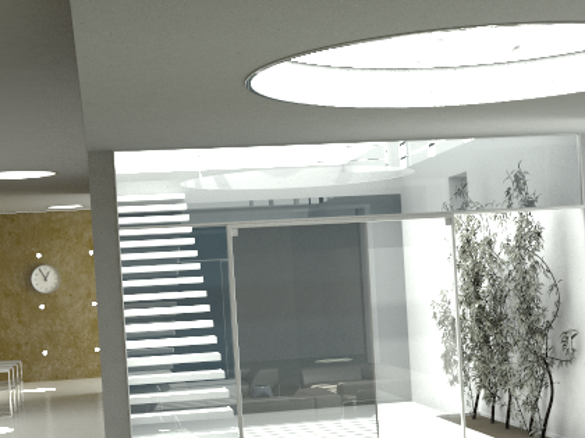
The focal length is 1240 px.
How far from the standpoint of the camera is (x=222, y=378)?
941 cm

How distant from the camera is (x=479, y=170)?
32.2 ft

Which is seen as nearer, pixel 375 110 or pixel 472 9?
pixel 472 9

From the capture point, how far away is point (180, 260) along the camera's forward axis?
9.42m

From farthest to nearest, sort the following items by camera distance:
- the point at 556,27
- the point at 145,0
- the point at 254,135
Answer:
the point at 254,135 → the point at 556,27 → the point at 145,0

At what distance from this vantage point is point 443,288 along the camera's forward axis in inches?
381

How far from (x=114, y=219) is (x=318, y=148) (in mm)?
1654

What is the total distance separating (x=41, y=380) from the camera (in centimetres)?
2393

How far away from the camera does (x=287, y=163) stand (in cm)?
959

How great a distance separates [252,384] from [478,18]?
4.74 m

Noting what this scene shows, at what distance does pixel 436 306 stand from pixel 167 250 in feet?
7.02

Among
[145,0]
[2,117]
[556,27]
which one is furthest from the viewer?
[2,117]

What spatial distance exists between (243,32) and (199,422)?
15.4ft

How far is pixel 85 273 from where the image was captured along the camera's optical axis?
952 inches

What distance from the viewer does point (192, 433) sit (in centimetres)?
935

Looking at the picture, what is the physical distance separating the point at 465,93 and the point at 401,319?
2369 mm

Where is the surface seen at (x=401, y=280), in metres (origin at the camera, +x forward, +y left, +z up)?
(9.63, -0.86, -0.48)

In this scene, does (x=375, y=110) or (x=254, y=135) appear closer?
(x=375, y=110)

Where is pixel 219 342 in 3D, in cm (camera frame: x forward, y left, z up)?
(943, 56, -95)

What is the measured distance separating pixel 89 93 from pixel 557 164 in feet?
14.9

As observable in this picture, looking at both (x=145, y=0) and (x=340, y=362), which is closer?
(x=145, y=0)

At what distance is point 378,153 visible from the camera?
9706 millimetres

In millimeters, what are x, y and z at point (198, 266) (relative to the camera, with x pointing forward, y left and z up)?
(9435, 715, -364)
